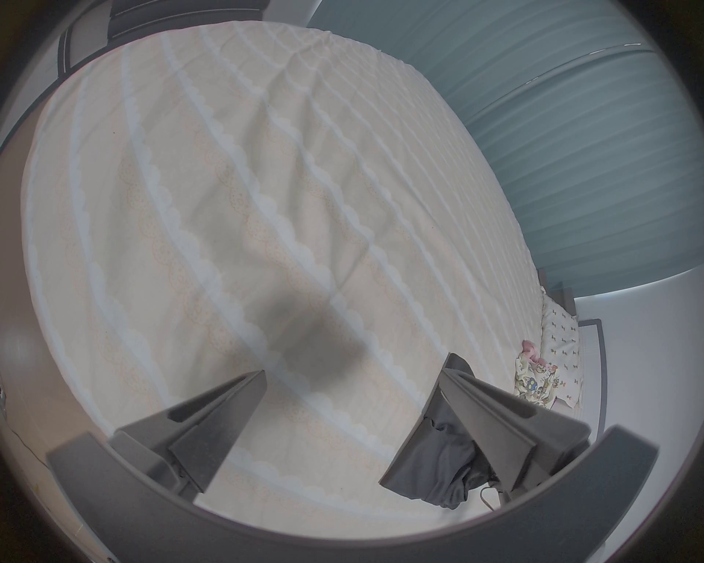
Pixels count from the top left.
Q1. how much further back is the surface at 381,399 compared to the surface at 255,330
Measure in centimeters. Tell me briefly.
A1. 4.9 cm more distance.

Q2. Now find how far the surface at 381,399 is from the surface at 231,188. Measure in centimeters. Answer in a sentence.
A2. My estimate is 24.8 cm.

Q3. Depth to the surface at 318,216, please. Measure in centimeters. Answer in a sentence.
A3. The depth is 18.0 cm.

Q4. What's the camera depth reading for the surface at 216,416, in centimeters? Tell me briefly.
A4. About 4.9 cm.

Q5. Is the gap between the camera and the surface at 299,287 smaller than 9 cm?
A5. No

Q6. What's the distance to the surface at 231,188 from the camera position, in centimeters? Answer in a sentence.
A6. Its depth is about 13.6 cm.

